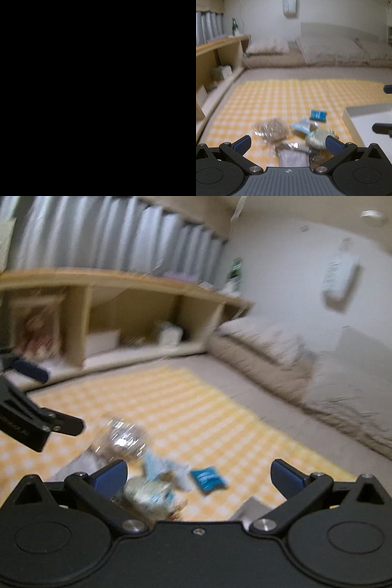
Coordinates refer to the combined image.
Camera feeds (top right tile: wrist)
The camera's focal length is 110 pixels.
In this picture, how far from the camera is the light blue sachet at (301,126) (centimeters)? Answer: It's 34.1 cm away.
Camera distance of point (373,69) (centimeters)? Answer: Point (373,69) sits about 90.9 cm away.
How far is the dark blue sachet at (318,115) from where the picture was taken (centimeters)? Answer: Close to 41.0 cm.
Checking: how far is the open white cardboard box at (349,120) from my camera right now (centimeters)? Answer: It's about 34.4 cm away.
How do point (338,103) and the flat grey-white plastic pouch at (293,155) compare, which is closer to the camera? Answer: The flat grey-white plastic pouch at (293,155).
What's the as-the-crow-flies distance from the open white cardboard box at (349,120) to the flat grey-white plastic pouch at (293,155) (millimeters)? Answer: Approximately 229 mm.
